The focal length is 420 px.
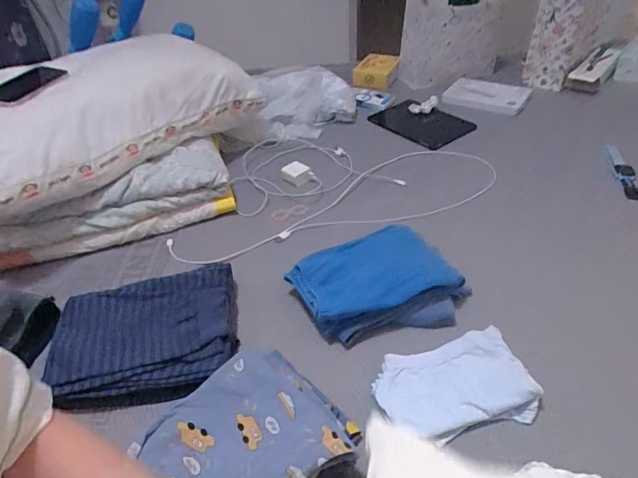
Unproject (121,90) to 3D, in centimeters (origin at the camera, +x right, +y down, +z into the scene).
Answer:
(-42.2, -31.6, 90.4)

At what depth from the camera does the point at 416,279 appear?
654 millimetres

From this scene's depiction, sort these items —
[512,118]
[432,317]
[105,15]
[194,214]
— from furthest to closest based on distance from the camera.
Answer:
[105,15]
[512,118]
[194,214]
[432,317]

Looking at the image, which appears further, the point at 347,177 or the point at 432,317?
the point at 347,177

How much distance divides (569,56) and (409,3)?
0.500m

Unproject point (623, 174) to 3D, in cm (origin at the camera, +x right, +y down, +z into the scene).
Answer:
(67.6, -14.2, 93.0)

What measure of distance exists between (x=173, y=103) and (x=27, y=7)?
1.939 meters

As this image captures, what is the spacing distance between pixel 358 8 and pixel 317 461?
2.007 metres

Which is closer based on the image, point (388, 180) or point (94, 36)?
point (388, 180)

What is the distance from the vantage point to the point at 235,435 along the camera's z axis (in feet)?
1.588

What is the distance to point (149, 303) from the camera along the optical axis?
0.657 m

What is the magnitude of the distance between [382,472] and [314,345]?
434mm

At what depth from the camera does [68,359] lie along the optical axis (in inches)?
22.86

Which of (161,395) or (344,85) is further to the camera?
(344,85)

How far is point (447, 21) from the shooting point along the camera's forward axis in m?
1.233

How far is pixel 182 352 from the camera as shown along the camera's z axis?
1.940 ft

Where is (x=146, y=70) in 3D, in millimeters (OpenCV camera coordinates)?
(-375, -366, 920)

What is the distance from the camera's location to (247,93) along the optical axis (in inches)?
39.71

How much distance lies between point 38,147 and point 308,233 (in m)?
0.526

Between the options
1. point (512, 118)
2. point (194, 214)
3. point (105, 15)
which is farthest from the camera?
point (105, 15)

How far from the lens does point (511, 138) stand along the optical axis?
1.097 metres

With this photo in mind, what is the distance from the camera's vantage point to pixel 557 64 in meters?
1.239

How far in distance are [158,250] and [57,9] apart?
6.660 ft
